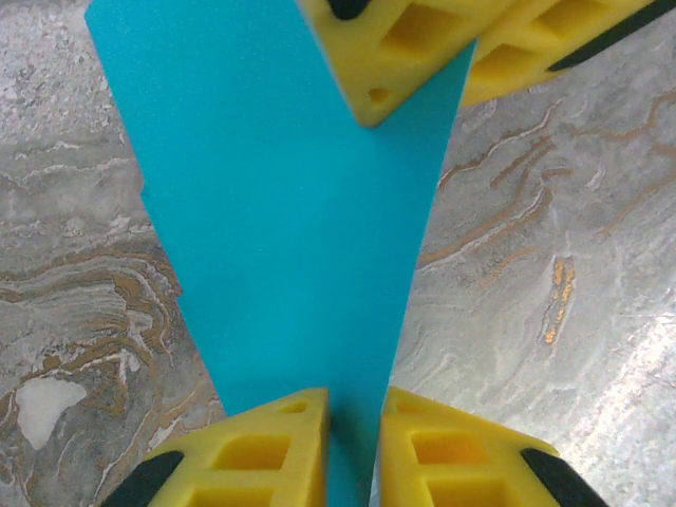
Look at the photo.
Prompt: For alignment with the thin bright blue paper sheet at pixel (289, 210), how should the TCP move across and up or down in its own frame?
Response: Go 16mm to the left and 33mm up.

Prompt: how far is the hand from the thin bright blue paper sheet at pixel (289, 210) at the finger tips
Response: Looks like 54mm.

